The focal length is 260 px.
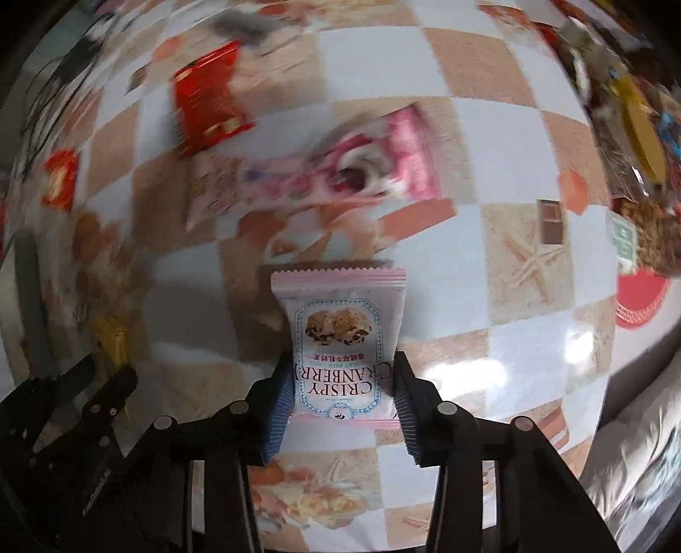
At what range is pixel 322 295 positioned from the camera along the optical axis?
11.1 centimetres

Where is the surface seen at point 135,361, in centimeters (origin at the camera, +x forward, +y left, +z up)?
(14.6, 15.2, -5.3)

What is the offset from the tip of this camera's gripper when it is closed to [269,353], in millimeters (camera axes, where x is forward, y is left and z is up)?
(9, 41, 1)

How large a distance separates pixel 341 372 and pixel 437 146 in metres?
0.125

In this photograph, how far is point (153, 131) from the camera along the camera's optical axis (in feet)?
0.402

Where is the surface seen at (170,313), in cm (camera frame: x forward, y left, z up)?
(13.9, 10.7, -1.5)

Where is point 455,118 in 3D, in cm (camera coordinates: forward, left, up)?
(11.6, -6.5, 9.8)

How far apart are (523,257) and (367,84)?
5.31 inches

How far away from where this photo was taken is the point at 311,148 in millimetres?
122

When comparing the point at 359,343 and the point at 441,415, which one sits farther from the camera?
the point at 359,343

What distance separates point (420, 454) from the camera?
64 mm

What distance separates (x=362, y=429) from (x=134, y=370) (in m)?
0.172

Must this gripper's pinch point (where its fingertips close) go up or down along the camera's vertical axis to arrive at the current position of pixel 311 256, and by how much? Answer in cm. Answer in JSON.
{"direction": "up", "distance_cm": 5.3}

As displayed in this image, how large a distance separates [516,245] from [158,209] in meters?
0.218

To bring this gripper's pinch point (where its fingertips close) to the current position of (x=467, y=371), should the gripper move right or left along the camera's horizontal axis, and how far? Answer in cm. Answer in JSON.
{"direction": "right", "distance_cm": 7.2}

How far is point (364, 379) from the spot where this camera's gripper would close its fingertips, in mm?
16

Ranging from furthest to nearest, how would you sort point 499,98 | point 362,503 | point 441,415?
point 362,503 → point 499,98 → point 441,415

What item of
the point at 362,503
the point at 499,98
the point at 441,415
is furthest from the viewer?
the point at 362,503

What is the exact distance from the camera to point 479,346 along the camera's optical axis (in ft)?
0.443

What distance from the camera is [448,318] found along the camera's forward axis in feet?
0.438

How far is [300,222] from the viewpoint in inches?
5.03

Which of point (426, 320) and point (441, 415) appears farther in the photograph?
point (426, 320)

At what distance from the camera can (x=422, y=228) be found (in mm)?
127

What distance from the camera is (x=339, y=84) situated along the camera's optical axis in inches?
4.56

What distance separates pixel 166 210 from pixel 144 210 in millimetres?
22

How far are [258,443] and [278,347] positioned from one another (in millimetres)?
74
